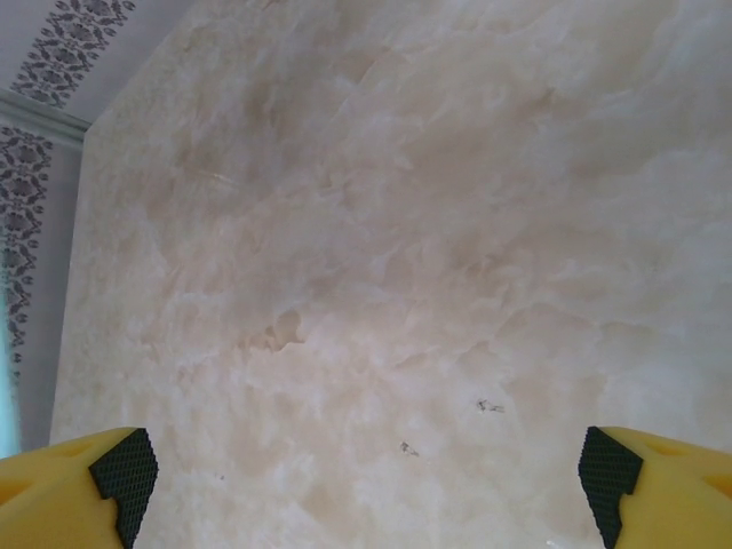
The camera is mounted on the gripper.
What is the depth value of the spot at x=613, y=399?
18.2 cm

Need the farther of the spot at x=296, y=353 and the spot at x=20, y=152 from the camera.
The spot at x=20, y=152

i need the depth for the spot at x=168, y=476
39.7 cm

Using depth, how far is the spot at x=20, y=152 from the spot at x=236, y=263?
59.2 cm

Which has the larger distance to the camera, the spot at x=669, y=149 or the spot at x=236, y=263?
The spot at x=236, y=263

Range to the spot at x=717, y=167?
17.1 cm

